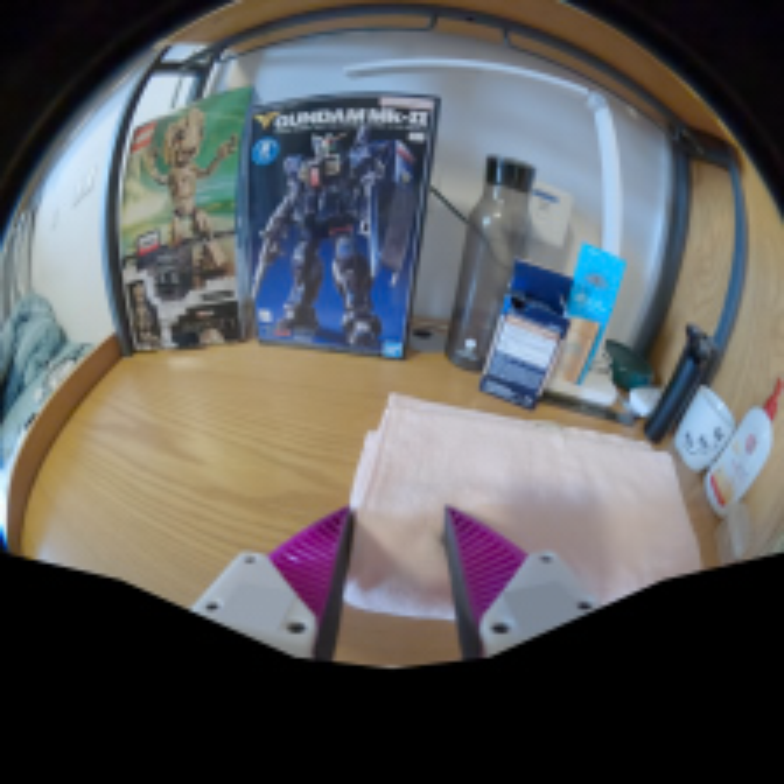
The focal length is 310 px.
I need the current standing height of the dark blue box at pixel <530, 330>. I'd say 13.6 centimetres.
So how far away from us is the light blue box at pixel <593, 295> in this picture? About 26.7 centimetres from the camera.
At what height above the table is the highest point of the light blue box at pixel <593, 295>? It reaches 17.9 centimetres.
